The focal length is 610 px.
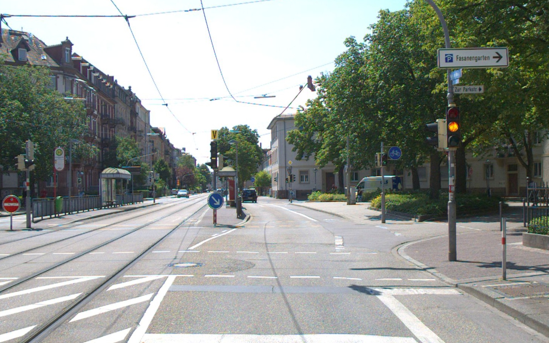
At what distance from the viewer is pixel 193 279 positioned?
10184mm

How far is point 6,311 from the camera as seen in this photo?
7.60 meters

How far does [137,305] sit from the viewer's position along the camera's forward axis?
791cm

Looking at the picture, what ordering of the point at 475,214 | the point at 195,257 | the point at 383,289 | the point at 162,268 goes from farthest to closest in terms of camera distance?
the point at 475,214
the point at 195,257
the point at 162,268
the point at 383,289

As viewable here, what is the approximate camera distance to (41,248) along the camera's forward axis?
1684 cm

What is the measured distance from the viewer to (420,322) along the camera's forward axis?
720cm

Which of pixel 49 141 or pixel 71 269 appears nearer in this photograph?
pixel 71 269

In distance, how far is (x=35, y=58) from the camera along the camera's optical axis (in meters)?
76.7

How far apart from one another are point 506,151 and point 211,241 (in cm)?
5181

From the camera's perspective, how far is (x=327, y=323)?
699 cm

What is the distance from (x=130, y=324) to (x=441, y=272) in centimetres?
661

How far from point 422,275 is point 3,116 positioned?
45.1m

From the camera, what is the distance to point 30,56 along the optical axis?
74.0 meters

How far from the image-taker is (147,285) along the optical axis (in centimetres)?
960

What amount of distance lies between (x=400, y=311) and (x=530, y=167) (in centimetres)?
5219

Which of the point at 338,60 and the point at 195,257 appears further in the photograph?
the point at 338,60

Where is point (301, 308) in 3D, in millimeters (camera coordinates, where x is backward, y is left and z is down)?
(-7803, -345, 1691)

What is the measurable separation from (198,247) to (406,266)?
6.07 m

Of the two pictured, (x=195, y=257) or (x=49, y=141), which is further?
(x=49, y=141)

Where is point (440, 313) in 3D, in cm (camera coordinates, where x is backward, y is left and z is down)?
(-762, -211, 172)

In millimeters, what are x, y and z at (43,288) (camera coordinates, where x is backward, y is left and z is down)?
(-9500, 3585, 1734)

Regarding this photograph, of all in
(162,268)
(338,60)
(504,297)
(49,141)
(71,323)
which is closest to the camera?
(71,323)

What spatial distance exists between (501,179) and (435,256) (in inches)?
2109
